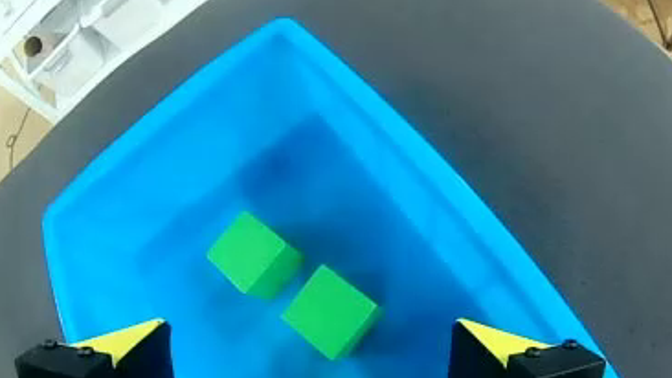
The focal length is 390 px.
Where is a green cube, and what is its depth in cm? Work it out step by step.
Position in the image: (331, 312)
Edges: (302, 290), (360, 338)
Size in the image = sqrt((360 - 302)**2 + (338 - 290)**2) = 75 px
Actual size ~ 3.1 cm
Depth = focal length * actual size / size in the image = 390 * 3.1 / 75 = 16.1 cm
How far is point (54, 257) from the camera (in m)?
0.163
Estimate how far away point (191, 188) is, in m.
0.216
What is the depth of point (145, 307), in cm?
20.6
